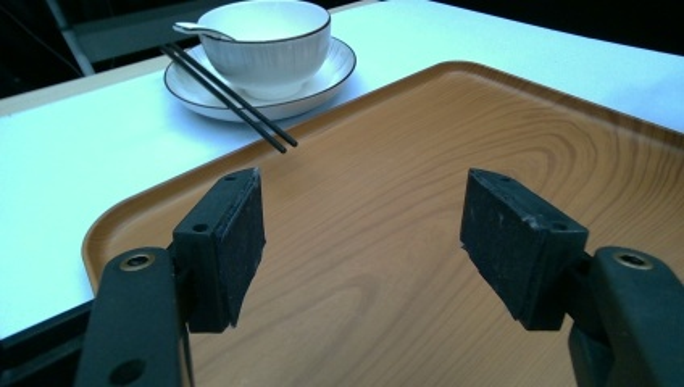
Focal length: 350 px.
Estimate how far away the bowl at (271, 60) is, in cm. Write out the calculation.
True size ≈ 10.1 cm
Edges: (204, 49), (328, 49)
Size in the image = 328 − 204 = 124 px
Depth = focal length × true size / size in the image = 350 × 10.1 / 124 = 28.5 cm
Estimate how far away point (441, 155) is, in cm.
26.3
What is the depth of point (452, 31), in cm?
47.1
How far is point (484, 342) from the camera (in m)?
0.158
